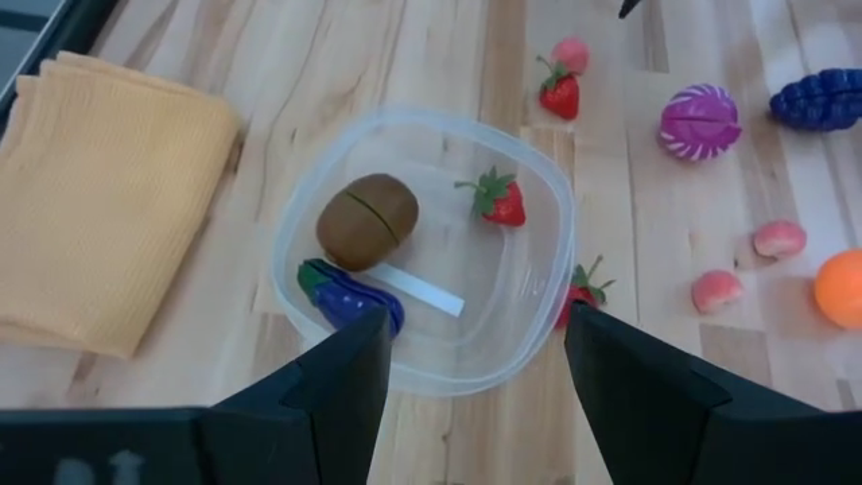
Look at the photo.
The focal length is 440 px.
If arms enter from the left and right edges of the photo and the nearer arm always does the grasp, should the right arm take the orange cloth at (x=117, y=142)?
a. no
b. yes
a. no
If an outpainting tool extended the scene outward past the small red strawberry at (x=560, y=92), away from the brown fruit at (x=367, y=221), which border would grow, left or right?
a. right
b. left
a. right
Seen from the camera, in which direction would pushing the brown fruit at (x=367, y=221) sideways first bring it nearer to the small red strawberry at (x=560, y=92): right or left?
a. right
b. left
a. right
